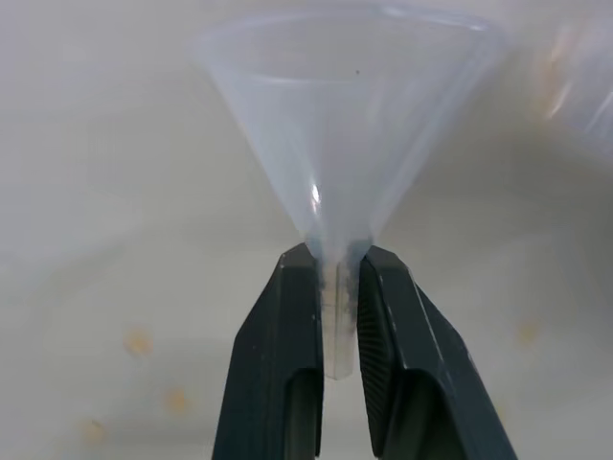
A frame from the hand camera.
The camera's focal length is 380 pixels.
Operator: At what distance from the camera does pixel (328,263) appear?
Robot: 8.8cm
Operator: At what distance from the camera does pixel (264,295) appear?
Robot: 7.4cm
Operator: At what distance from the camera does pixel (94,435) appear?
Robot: 13.2cm
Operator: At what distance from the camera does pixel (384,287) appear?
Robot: 7.3cm
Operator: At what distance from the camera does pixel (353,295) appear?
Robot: 8.7cm
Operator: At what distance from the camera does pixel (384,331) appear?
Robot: 6.5cm
